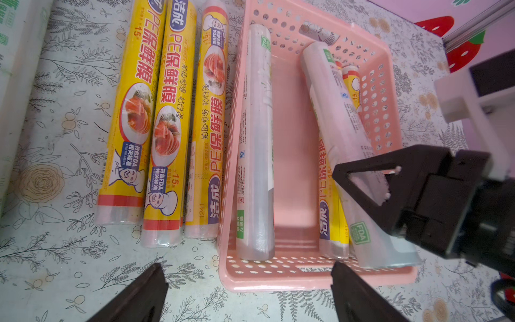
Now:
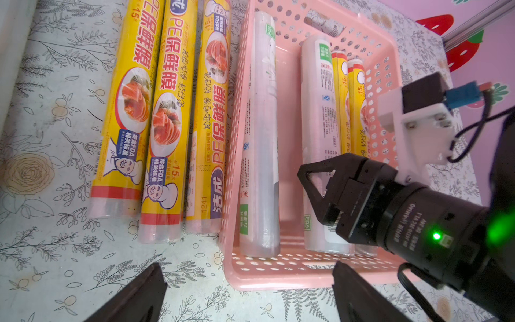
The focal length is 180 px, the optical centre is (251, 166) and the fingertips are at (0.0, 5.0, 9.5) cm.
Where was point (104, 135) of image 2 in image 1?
[109, 147]
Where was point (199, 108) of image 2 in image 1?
[198, 119]
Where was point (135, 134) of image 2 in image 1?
[138, 146]
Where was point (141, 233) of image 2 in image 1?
[144, 238]
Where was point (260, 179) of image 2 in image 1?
[255, 186]
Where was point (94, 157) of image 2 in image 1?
[101, 167]
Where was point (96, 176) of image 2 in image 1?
[103, 186]
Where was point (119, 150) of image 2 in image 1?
[123, 161]
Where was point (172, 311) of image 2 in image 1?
[173, 310]
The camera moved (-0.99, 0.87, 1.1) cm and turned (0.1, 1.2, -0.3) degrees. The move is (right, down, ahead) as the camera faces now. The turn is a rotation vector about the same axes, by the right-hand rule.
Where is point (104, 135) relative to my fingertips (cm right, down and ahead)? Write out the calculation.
Same point in image 1: (109, 147)
Lens distortion: small
Without the rotation = (109, 147) rotated by (-0.1, -1.2, 0.3) degrees = (103, 146)
Disparity in y = 146 - 135 = 11 px
Pixels from centre = 146 - 166 = -20 px
Depth = (focal length * move down - pixels from centre * move ahead) / disparity = (180 * 0.87 - (-20) * 1.1) / 11 = (156.6 - (-22)) / 11 = 178.6 / 11 = 16.2 cm
Right of the camera = (x - centre x) * depth / focal length = (104 - 251) * 16.2 / 180 = -13.2 cm
Down from the camera = (y - centre y) * depth / focal length = (135 - 166) * 16.2 / 180 = -2.8 cm
From the fingertips = (right, down, depth) - fingertips = (-13.2, -2.8, 16.2) - (0.0, 5.0, 9.5) = (-13.2, -7.8, 6.7) cm
Between the fingers? no
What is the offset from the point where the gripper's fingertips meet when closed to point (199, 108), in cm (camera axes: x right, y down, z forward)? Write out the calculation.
Same point in image 1: (198, 119)
Lens distortion: small, but non-square pixels can throw off triangulation
Estimated depth ≈ 20.9 cm
Right of the camera ≈ -6.0 cm
Down from the camera ≈ -6.3 cm
From the fingertips = (right, down, depth) - fingertips = (-6.0, -6.3, 20.9) - (0.0, 5.0, 9.5) = (-6.0, -11.3, 11.4) cm
Between the fingers? no
